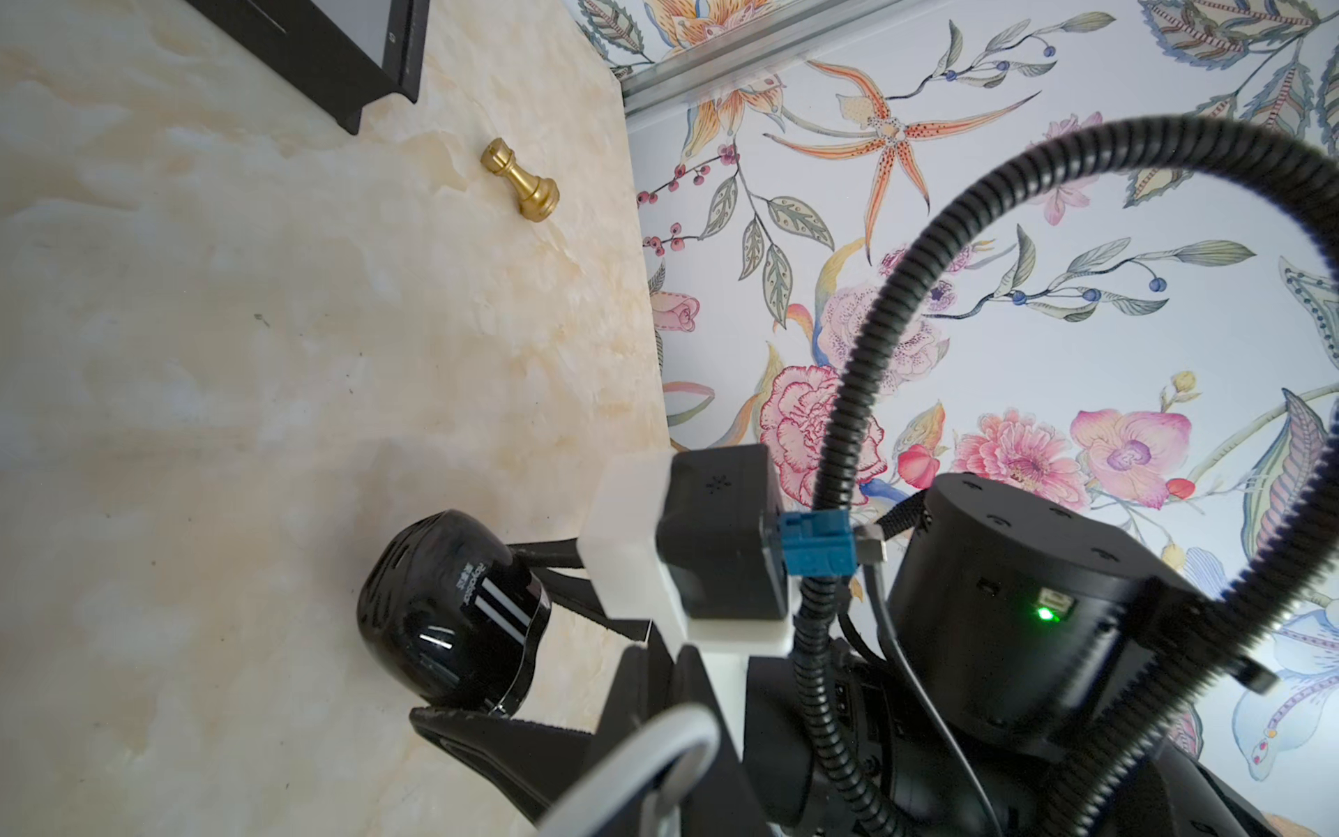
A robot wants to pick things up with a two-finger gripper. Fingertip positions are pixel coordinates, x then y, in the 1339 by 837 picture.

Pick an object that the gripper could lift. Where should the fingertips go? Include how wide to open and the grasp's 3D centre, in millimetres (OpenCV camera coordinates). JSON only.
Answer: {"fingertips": [[509, 229], [536, 169]], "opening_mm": 67, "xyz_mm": [-92, -130, 310]}

